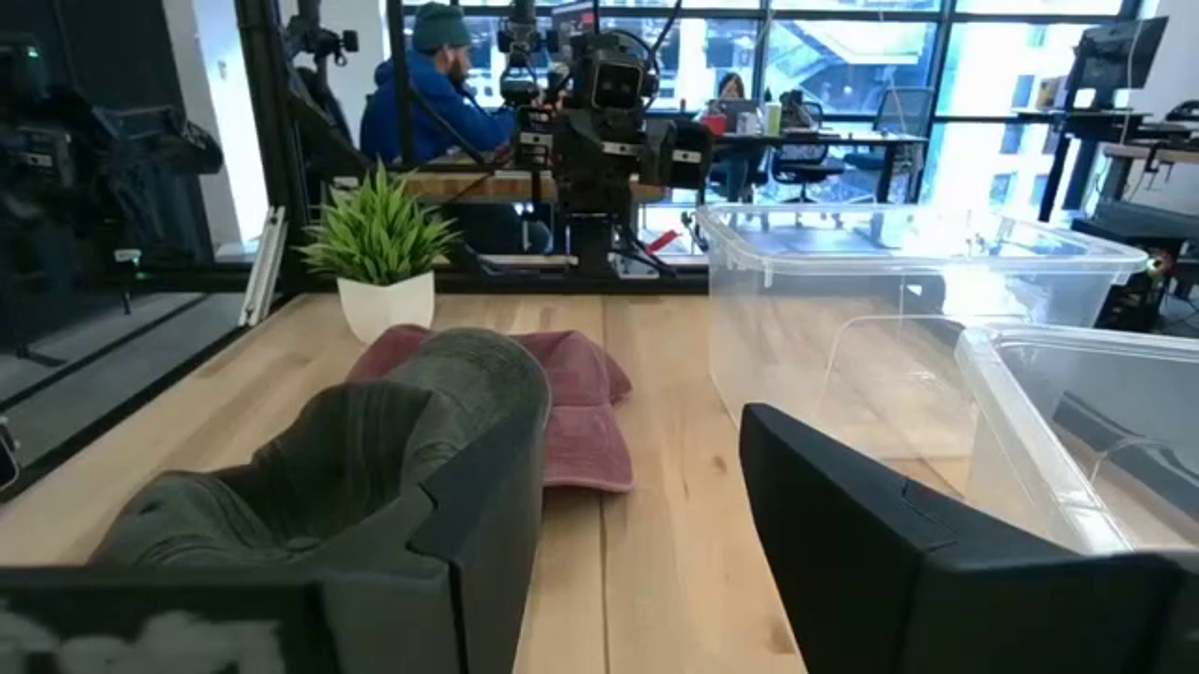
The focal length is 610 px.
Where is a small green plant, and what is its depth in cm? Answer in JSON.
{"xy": [381, 234], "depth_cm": 55.4}
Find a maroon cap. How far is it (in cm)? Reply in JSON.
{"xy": [589, 461], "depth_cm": 36.7}
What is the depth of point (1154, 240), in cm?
275.9
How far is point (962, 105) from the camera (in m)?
4.17
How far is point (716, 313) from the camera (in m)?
0.48
